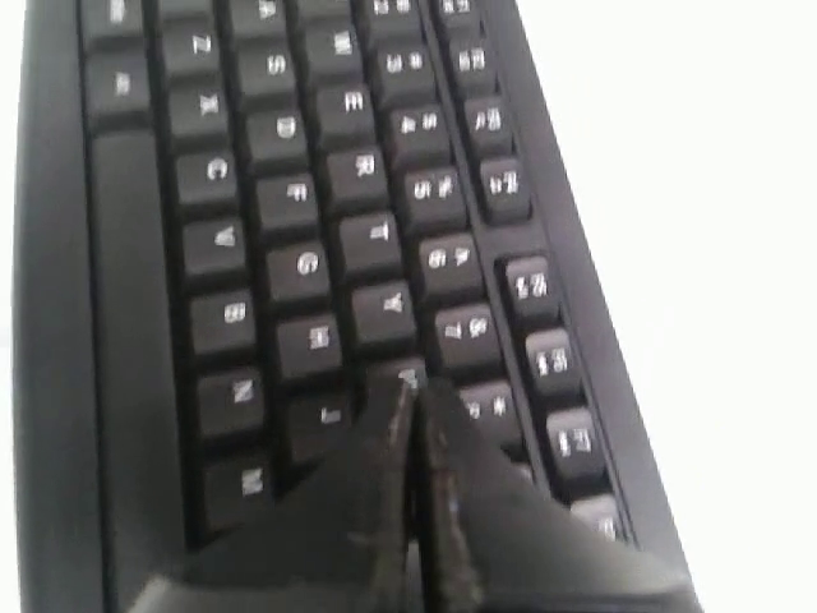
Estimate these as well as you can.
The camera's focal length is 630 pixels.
L/R of the keyboard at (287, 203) w.r.t. gripper = left
gripper approach distance the keyboard (cm) = 5.8
